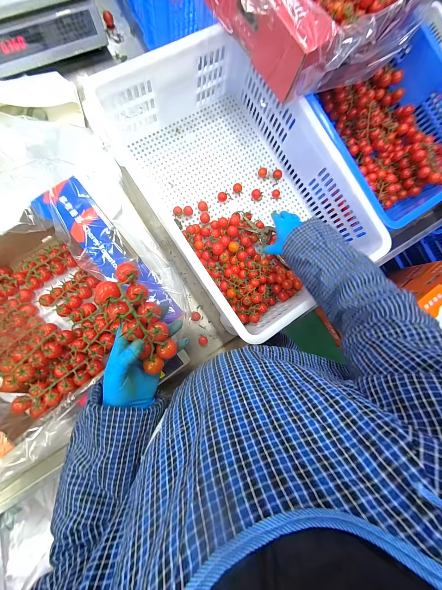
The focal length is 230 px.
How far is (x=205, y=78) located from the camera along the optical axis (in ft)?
1.880

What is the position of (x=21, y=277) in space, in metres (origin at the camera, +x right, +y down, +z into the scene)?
(-0.373, -0.033, 0.420)

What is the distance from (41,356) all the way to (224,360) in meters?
0.323

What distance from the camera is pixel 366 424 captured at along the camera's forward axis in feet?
0.580

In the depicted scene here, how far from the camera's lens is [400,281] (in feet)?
3.250

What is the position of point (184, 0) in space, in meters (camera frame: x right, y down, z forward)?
(-0.091, -0.729, 0.566)

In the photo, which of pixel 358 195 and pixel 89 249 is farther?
pixel 358 195

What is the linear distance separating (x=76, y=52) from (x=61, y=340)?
0.725m

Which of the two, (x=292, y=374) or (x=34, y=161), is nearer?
(x=292, y=374)

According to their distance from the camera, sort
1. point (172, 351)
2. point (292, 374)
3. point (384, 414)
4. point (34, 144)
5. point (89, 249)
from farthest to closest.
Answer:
point (34, 144) > point (89, 249) > point (172, 351) > point (292, 374) > point (384, 414)

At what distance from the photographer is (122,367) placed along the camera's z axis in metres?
0.261

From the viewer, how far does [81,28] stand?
21.68 inches

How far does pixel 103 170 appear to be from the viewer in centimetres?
60.5

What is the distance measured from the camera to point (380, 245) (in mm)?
519

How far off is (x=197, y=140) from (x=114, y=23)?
407 mm

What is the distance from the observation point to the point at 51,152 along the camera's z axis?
52.5cm

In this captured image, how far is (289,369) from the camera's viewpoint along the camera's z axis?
10.47 inches

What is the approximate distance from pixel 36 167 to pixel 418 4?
3.057 ft

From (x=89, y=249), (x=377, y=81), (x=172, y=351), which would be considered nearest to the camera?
(x=172, y=351)

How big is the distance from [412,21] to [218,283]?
0.754 m

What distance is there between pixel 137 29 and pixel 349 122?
2.186 feet

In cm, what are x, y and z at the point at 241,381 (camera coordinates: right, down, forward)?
(2.4, 9.7, 25.3)

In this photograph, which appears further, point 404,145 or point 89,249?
point 404,145
